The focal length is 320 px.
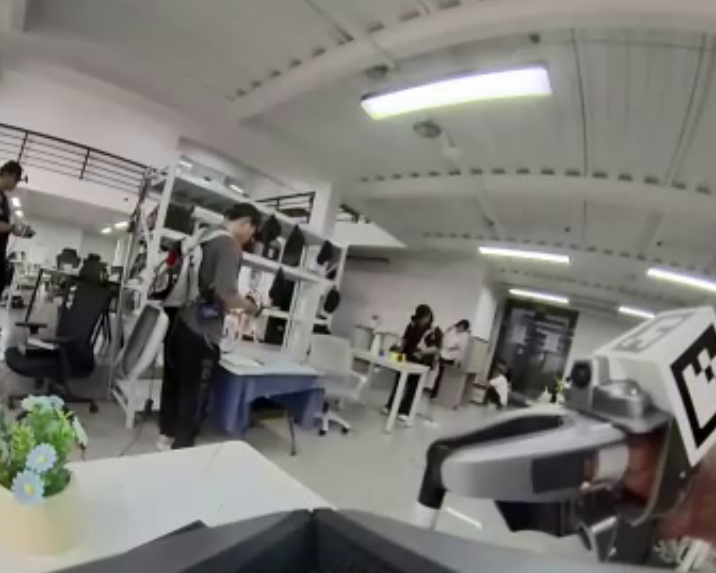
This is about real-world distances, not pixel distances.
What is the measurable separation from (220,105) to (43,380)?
280.8 cm

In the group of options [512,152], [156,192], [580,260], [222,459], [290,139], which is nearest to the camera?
[222,459]

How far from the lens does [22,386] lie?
1.510 m

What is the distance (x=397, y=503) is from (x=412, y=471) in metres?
0.630

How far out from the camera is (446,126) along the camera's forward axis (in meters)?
2.830

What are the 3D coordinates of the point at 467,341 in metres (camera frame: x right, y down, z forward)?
(1.858, 0.882, 5.344)

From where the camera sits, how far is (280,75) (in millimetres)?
2439

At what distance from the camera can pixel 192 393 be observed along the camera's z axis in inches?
58.81

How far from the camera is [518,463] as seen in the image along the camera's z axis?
0.148 m

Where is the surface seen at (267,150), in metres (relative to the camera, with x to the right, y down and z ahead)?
(-0.959, -1.557, 3.485)

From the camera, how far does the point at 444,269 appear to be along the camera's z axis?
18.740 feet

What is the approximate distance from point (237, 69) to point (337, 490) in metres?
3.318

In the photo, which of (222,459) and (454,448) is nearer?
(454,448)

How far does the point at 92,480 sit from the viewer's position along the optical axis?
0.343 meters

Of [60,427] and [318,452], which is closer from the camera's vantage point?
[60,427]

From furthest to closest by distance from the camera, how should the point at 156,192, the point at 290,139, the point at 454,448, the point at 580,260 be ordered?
the point at 580,260, the point at 290,139, the point at 156,192, the point at 454,448

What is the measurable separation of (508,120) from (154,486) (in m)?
3.115

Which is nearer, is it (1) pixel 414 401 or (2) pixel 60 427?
(2) pixel 60 427

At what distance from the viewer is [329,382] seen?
2.852m

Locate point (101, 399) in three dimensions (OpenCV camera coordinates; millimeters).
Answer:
(-2060, 840, 1964)

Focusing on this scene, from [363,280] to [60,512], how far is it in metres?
5.828

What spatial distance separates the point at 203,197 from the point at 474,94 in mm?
2059

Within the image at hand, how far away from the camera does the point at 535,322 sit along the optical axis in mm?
5841
